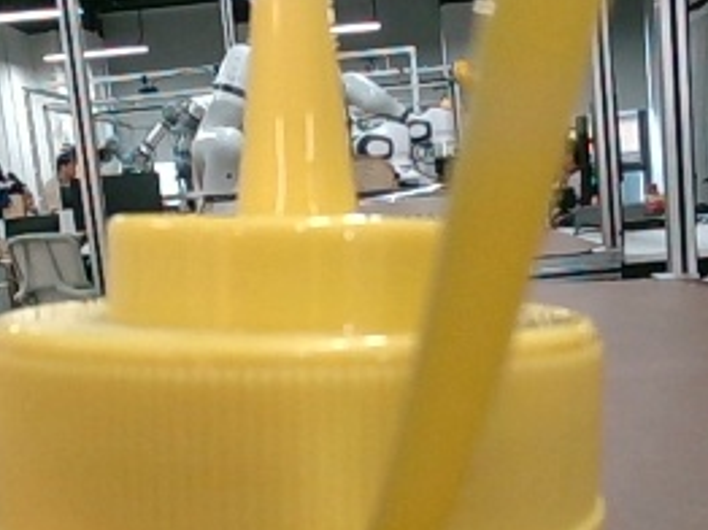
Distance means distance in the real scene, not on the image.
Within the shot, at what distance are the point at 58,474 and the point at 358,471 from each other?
0.079 ft

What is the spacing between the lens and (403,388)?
7.5 cm

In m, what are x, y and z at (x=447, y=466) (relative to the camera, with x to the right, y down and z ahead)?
(0.007, 0.014, 0.073)

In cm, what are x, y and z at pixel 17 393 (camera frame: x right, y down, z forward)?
(-2.7, 1.0, 8.4)

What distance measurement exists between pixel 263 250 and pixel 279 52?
28 millimetres

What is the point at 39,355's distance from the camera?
0.272 feet

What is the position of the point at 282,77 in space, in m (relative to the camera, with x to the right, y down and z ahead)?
(-0.007, -0.018, 0.105)

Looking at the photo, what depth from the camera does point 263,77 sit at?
10.5 cm

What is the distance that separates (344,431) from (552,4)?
33 mm

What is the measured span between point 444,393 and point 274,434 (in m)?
0.013

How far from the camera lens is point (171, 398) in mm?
78

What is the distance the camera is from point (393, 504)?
7.4 centimetres

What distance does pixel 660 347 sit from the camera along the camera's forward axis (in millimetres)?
1047

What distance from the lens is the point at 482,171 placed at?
6.7cm

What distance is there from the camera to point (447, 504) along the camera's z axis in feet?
0.245

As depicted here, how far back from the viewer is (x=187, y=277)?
87 millimetres
